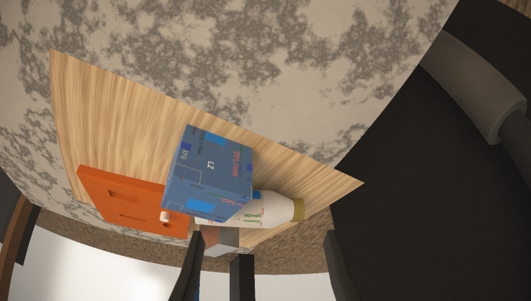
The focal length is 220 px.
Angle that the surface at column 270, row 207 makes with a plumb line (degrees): 21
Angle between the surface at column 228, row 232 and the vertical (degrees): 0
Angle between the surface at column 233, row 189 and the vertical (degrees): 1
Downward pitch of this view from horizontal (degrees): 42
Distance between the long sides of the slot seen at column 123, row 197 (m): 0.02
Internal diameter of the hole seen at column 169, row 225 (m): 0.02
